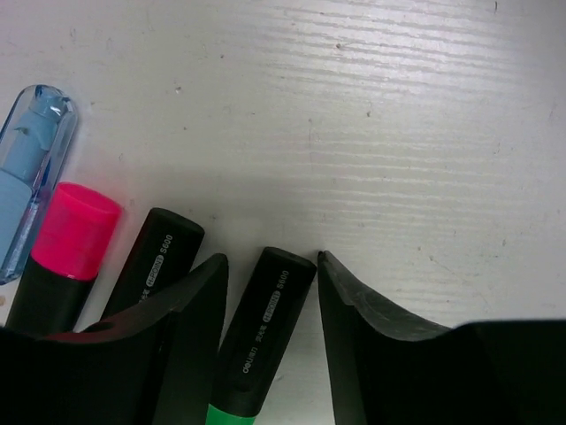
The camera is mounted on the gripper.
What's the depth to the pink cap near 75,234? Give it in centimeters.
13.7
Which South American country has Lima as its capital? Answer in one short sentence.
Lima is the capital of Peru.
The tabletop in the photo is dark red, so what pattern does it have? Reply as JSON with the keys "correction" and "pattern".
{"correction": "The tabletop is pale greyish white, not dark red.", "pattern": "faint lines like wood grain"}
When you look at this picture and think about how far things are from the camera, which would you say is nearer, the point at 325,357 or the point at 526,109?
point at 526,109
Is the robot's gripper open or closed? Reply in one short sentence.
The gripper is open, with its two fingers apart.
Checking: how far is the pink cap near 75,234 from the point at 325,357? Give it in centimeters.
11.9
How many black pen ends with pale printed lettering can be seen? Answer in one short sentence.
There are two black pen ends with pale printed lettering.
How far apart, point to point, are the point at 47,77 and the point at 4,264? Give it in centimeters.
7.9
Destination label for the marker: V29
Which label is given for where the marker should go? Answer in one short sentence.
The marker should go to V29.
